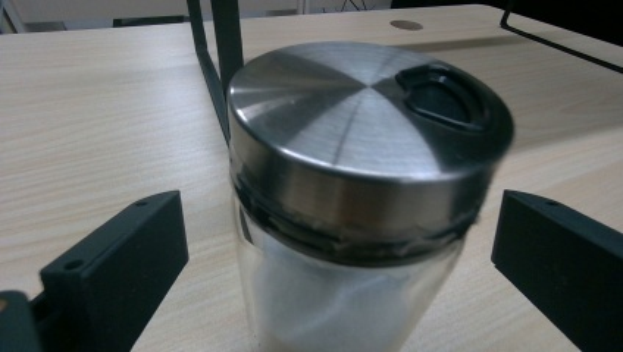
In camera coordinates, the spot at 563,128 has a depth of 30.5 cm.
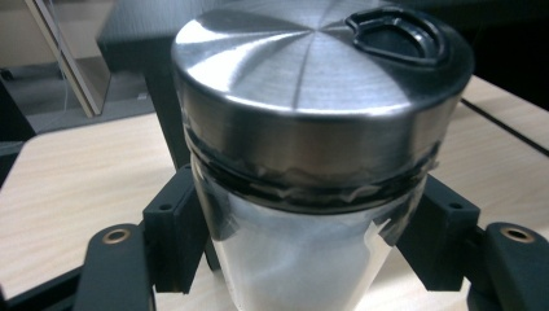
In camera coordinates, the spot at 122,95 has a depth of 184.3 cm.
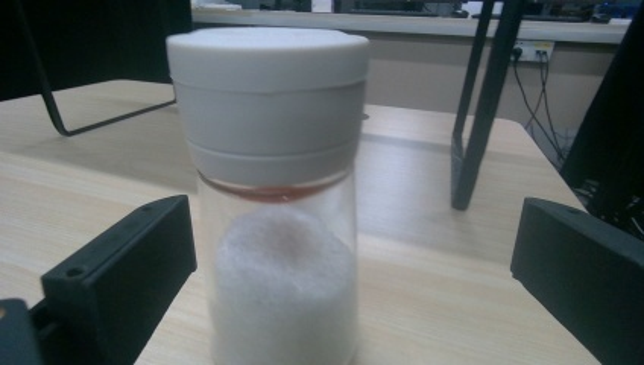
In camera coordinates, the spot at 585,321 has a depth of 7.1 cm.
